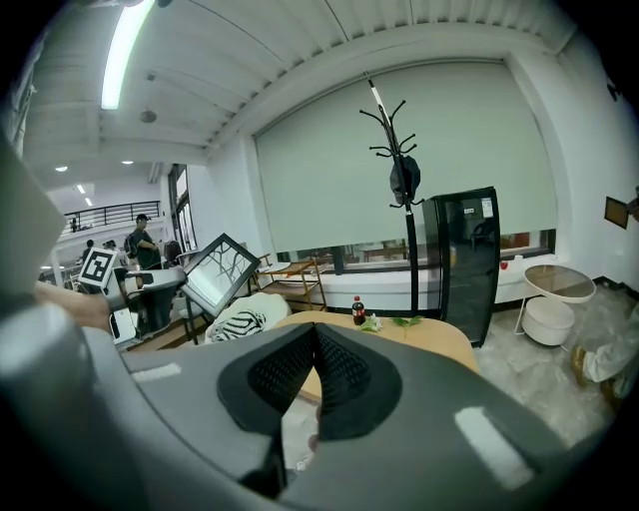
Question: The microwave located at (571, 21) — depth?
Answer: Not in the image

Question: Locate the coat rack with one point.
Answer: (413, 255)

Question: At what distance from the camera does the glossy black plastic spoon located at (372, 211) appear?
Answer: Not in this picture

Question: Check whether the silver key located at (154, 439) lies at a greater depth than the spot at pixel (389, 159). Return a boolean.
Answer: No silver key in view

